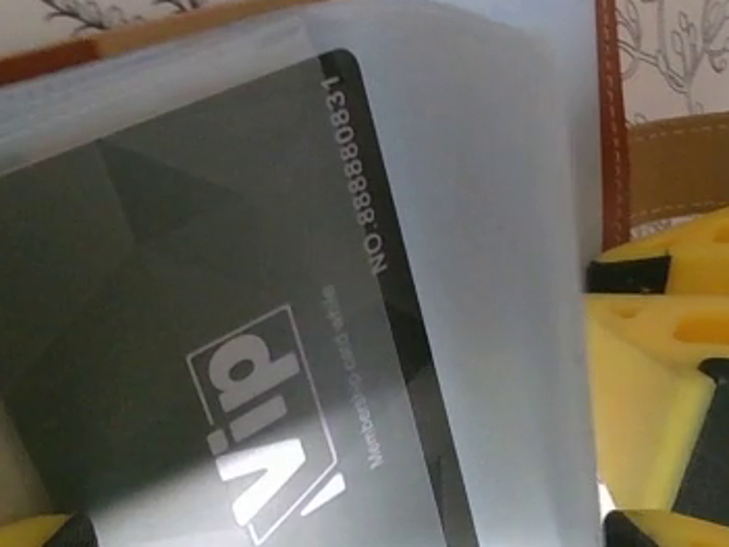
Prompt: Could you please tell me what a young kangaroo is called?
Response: A young kangaroo is called a joey.

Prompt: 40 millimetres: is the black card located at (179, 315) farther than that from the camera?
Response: Yes

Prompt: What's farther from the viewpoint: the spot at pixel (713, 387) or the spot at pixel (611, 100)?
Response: The spot at pixel (611, 100)

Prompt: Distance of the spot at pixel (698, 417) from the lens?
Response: 114 millimetres

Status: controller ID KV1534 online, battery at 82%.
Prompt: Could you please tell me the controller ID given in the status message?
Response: KV1534

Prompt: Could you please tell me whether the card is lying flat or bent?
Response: The card looks flat.

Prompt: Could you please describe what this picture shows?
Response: It is a close-up of a dark card with pale lettering under clear plastic, with yellow and black gripper parts at the edges and a patterned fabric with brown trim behind.

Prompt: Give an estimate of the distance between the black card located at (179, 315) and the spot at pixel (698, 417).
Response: 72 millimetres

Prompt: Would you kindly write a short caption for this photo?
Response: A dark VIP membership card in a clear plastic sleeve, seen close up beside yellow gripper parts.

